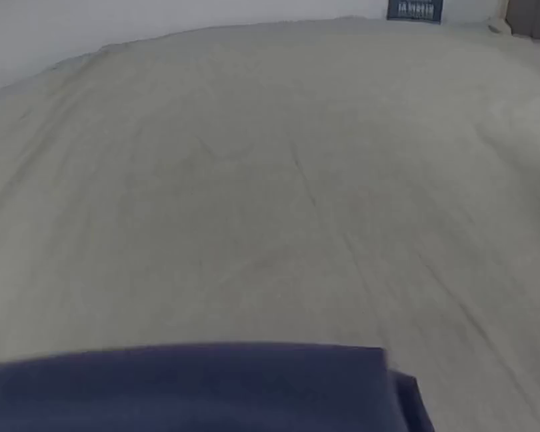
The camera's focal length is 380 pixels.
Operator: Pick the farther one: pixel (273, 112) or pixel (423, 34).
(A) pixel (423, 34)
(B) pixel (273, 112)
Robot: A
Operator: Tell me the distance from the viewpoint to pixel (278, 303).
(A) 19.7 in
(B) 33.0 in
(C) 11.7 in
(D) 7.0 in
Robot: D
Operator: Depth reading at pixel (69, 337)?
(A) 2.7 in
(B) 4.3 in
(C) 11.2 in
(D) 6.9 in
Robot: D
